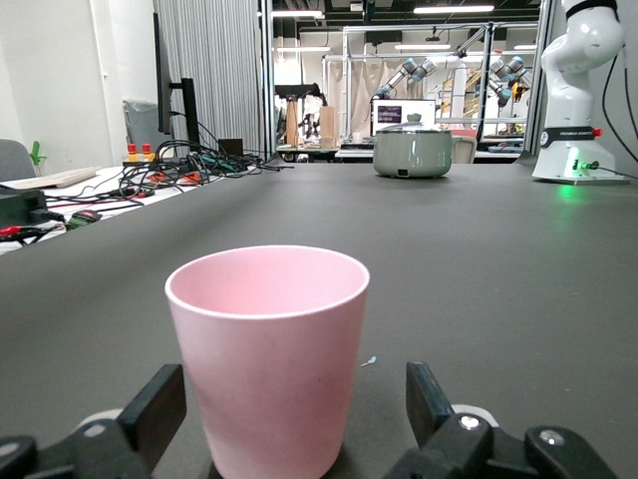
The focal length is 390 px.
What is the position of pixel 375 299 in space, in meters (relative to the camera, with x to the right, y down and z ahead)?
(0.044, 0.047, 0.323)

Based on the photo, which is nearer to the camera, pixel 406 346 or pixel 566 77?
pixel 406 346

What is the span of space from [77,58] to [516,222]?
9.064 ft

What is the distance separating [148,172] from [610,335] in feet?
4.274

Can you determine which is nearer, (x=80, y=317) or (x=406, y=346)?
(x=406, y=346)

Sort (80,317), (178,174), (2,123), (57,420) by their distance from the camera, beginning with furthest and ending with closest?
(2,123)
(178,174)
(80,317)
(57,420)

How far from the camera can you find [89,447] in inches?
3.97

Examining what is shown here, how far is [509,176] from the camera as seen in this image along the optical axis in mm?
1248

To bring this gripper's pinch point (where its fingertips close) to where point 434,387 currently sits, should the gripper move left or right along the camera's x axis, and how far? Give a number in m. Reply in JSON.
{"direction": "right", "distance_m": 0.048}

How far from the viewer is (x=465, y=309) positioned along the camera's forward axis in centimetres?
30.3

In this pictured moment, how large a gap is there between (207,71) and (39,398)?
3037mm

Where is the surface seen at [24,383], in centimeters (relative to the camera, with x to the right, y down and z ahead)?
(-16.8, 7.9, 21.6)

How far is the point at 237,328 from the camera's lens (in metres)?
0.110

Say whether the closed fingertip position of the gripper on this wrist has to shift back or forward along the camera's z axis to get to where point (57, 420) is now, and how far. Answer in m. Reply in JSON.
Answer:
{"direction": "forward", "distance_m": 0.022}

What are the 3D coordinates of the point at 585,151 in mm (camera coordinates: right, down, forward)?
(698, -245, 1015)

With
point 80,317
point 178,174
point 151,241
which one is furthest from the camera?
point 178,174

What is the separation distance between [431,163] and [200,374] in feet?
3.665

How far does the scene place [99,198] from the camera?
0.880m

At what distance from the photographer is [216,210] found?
0.710 m

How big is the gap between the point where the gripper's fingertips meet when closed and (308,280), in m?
0.047

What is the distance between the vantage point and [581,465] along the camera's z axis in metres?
0.089

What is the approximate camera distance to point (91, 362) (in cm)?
23.5

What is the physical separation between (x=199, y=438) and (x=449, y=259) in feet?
1.057

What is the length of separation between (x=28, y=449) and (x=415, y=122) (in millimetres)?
1252

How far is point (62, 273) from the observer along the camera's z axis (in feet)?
1.275

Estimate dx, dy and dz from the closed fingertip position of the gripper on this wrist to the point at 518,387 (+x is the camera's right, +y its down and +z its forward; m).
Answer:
(0.117, 0.016, 0.044)

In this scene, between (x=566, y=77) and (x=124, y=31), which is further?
(x=124, y=31)
